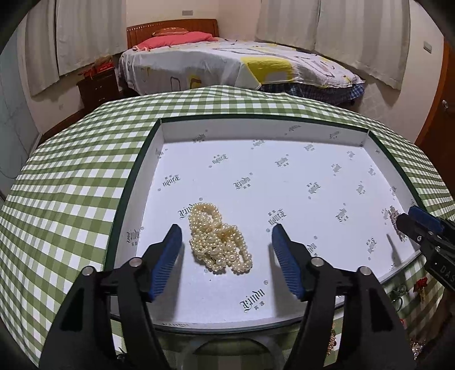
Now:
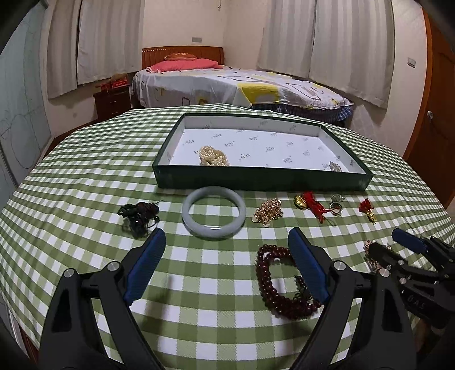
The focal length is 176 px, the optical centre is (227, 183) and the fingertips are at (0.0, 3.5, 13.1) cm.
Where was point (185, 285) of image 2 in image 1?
out of view
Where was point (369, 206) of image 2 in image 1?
[424, 283]
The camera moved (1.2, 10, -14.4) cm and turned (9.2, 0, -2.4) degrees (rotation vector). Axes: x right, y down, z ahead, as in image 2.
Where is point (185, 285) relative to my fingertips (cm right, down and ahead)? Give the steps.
In image 1: out of view, so can't triangulate
Estimated depth ~ 12.4 cm
Right of the camera ~ -3.5 cm
Down from the camera ~ 8.3 cm
Offset = (right, down, depth) - fingertips = (-3.5, 8.3, 12.4) - (0.0, 3.5, 13.1) = (-3.5, 4.8, -0.7) cm
If I closed now, would that point be between the fingertips? no
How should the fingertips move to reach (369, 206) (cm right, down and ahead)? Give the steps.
In image 1: (424, 283)
Lens distortion: too large to triangulate
Estimated depth ~ 19.0 cm
Right of the camera ~ 20.6 cm
Down from the camera ~ 3.2 cm
Offset = (right, down, depth) - fingertips = (20.6, 3.2, 19.0) - (0.0, 3.5, 13.1) = (20.6, -0.3, 5.9) cm
If I closed now, would that point be between the fingertips? no
